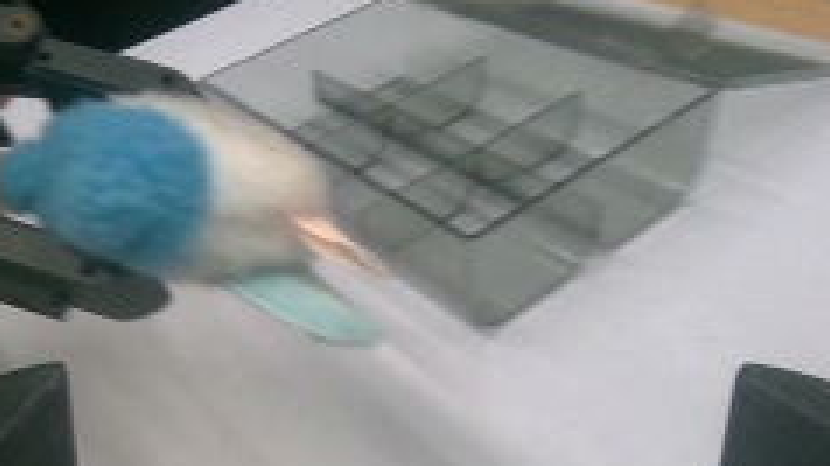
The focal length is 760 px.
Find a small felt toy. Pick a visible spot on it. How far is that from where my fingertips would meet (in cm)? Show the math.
Where the fingertips would meet: at (371, 394), depth ≈ 11.2 cm
Small felt toy: at (169, 183), depth ≈ 12.8 cm
Forward = object depth − fingertip depth = 12.8 − 11.2 = 1.6 cm
Right of the fingertips ≈ -3.2 cm
Down from the fingertips ≈ -3.4 cm
Total distance = √(forward² + right² + down²) = √(1.6² + (-3.2)² + (-3.4)²) = 4.9 cm
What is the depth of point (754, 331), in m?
0.25
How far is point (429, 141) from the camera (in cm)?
33.2
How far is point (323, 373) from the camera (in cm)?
26.4
